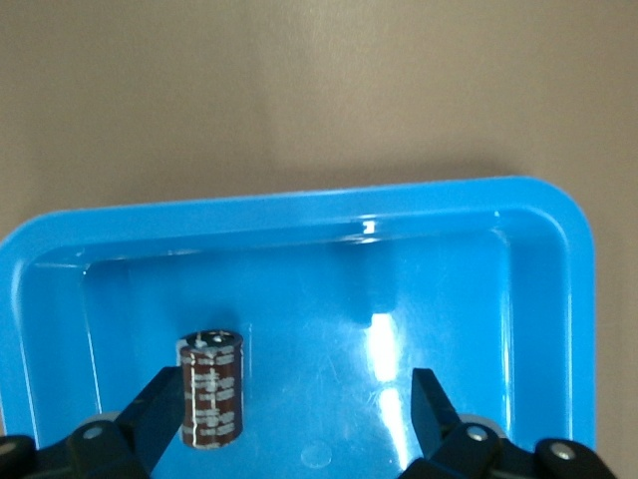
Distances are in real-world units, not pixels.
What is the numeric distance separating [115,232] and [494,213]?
0.159 meters

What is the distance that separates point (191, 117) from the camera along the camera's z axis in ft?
0.603

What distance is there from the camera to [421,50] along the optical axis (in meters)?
0.187

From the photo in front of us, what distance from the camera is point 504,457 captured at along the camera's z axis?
99 millimetres

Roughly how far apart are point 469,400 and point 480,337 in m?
0.035

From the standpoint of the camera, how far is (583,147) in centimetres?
19.7

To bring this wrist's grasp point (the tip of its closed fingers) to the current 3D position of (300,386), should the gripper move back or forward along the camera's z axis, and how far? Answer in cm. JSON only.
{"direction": "forward", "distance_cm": 3.3}

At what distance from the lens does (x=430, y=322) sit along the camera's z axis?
19.9 centimetres

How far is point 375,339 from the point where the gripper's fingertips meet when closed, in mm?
52

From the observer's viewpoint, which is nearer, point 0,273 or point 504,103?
point 0,273

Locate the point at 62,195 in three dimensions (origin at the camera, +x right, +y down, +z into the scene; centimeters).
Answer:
(-12.4, -2.3, 18.3)

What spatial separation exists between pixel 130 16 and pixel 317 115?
9.8 cm

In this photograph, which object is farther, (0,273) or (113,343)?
(113,343)

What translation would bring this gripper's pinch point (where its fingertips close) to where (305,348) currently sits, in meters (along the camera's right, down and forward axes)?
(0.002, -0.009, 0.032)

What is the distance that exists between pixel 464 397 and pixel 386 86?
16.5 cm

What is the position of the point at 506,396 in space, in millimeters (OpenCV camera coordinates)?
(99, 82, 206)

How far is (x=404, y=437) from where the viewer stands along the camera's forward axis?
202 mm

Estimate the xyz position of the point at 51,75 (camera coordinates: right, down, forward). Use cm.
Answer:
(-12.6, -7.8, 17.8)

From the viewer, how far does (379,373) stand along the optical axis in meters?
0.199

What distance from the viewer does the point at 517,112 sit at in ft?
0.634

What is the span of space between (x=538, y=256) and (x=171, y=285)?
6.97 inches

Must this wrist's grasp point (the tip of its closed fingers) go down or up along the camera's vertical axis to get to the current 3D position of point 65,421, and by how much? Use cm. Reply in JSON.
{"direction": "down", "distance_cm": 2.1}

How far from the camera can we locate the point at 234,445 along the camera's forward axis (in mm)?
198

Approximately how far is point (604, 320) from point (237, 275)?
0.197 metres
